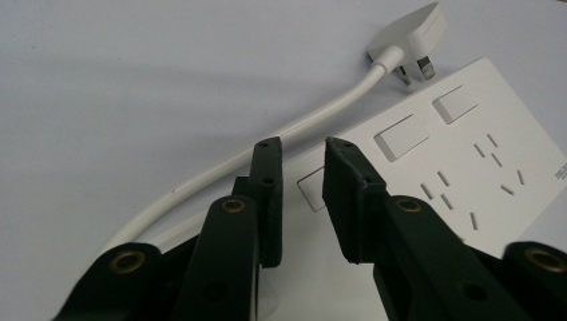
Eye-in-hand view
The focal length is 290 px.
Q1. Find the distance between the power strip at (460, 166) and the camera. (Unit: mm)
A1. 139 mm, roughly.

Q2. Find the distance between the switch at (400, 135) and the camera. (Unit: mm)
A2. 134 mm, roughly.

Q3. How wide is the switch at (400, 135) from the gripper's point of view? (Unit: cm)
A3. roughly 1.4 cm

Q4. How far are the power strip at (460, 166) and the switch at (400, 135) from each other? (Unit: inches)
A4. It's about 1.4 in.

